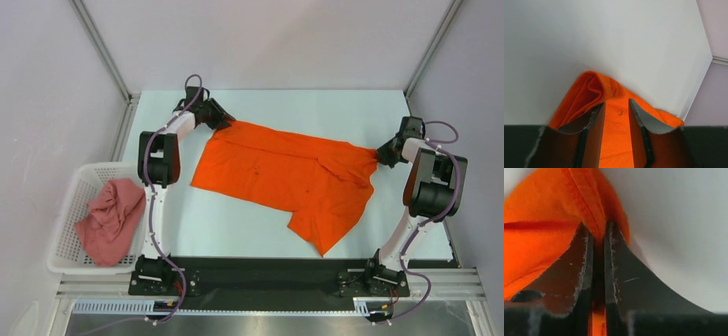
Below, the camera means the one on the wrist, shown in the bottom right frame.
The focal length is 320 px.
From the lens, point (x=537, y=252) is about 7in away.
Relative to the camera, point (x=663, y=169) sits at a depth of 6in.
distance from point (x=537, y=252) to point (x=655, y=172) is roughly 3in
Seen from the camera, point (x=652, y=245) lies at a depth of 7in.
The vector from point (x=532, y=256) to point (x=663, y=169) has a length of 4in.
